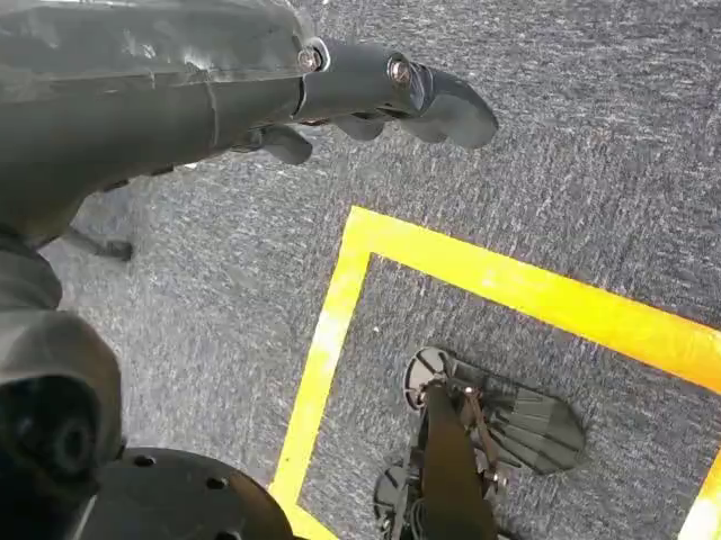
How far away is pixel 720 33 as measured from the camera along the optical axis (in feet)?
1.529

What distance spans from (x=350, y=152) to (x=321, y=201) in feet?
0.297

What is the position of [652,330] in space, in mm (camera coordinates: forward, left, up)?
(496, -308, -64)

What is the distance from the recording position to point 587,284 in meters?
0.535

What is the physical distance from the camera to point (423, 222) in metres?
0.657

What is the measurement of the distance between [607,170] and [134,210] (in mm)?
930

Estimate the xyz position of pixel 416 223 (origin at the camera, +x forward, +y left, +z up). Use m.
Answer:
(0.663, -0.077, 0.064)

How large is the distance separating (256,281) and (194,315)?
186 millimetres

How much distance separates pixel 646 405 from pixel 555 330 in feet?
0.390

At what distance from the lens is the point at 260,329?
842 mm

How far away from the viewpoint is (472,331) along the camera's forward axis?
61.3cm

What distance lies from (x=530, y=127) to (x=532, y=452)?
386 millimetres

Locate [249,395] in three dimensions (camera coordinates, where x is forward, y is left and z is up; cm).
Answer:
(85.9, 19.6, -22.3)

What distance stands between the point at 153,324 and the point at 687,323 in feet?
3.087

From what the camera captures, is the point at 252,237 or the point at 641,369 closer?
the point at 641,369

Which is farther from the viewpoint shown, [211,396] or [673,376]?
[211,396]

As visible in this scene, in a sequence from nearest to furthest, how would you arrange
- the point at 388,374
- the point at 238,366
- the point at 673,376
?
the point at 673,376 < the point at 388,374 < the point at 238,366

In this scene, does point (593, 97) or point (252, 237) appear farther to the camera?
point (252, 237)

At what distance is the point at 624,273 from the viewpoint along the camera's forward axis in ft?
1.684

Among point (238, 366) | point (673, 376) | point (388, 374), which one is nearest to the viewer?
point (673, 376)

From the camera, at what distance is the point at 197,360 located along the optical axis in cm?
94.1

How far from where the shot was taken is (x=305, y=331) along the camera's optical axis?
0.782 meters

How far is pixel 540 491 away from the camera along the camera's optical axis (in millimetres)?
563
